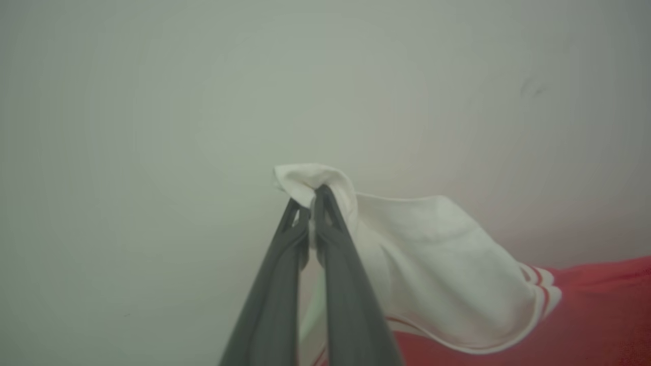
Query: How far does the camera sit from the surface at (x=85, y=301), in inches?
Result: 9.8 in
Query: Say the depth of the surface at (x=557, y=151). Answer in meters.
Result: 0.188 m
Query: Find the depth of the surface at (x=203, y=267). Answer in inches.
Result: 9.1 in
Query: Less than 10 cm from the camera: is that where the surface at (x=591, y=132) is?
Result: no
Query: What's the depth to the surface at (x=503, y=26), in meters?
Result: 0.162 m
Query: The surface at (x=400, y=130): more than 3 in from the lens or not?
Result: yes
